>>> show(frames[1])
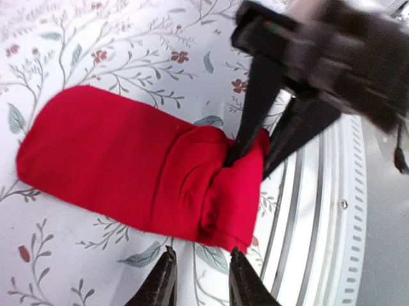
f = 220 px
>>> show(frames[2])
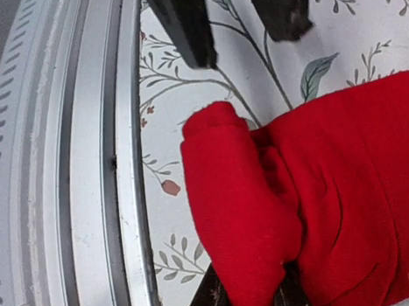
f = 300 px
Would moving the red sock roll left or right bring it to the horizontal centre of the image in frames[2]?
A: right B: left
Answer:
B
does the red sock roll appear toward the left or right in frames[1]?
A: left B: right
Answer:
A
